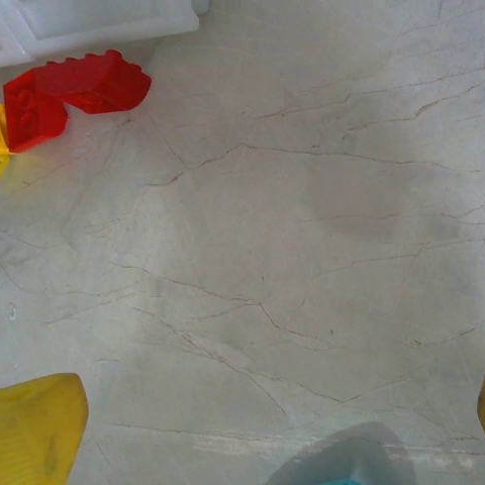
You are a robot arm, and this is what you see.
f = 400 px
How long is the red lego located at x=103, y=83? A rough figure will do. 6 centimetres
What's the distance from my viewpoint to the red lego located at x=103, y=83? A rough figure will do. 22 centimetres
